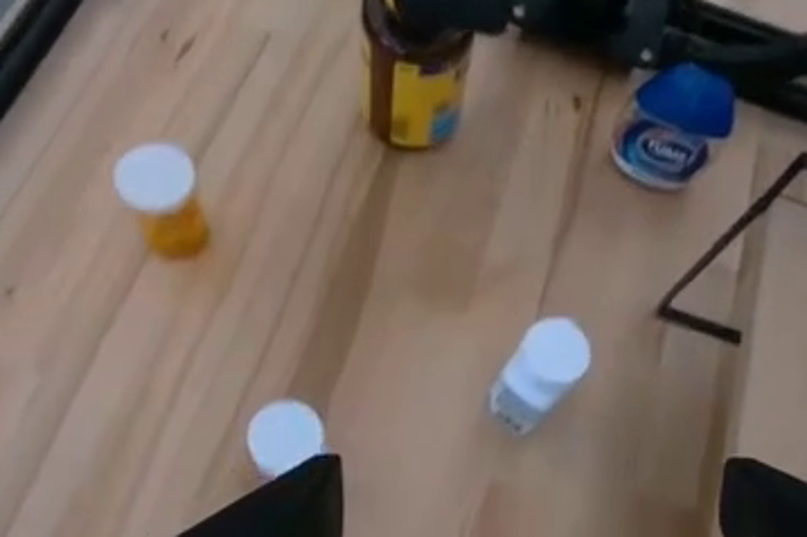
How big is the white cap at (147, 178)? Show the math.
Actual size ≈ 4.4 cm
Opposite edges: (116, 178), (194, 178)
Apparent size = 194 - 116 = 78 px
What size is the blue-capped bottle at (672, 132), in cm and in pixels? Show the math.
Actual size ≈ 8.8 cm
Opposite edges: (647, 183), (705, 68)
Apparent size = √((705 - 647)² + (183 - 68)²) = 129 px
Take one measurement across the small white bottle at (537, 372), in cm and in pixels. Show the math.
Actual size ≈ 3.5 cm
Opposite edges: (517, 351), (561, 396)
Apparent size = √((561 - 517)² + (396 - 351)²) = 63 px
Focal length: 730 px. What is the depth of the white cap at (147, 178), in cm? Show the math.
Distance from the camera = focal length · actual size / apparent size = 730 · 4.4 / 78 = 41.2 cm
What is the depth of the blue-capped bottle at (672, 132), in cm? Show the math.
Distance from the camera = focal length · actual size / apparent size = 730 · 8.8 / 129 = 49.8 cm
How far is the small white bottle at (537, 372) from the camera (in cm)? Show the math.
Distance from the camera = focal length · actual size / apparent size = 730 · 3.5 / 63 = 40.6 cm
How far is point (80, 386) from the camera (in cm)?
44.1
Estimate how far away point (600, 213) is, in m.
0.550
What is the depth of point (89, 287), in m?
0.464
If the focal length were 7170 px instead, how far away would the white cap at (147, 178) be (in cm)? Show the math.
Distance from the camera = focal length · actual size / apparent size = 7170 · 4.4 / 78 = 404.5 cm
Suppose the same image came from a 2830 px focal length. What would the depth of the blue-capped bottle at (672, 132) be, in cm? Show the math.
Distance from the camera = focal length · actual size / apparent size = 2830 · 8.8 / 129 = 193.1 cm
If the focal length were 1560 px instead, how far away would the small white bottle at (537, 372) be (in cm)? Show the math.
Distance from the camera = focal length · actual size / apparent size = 1560 · 3.5 / 63 = 86.7 cm
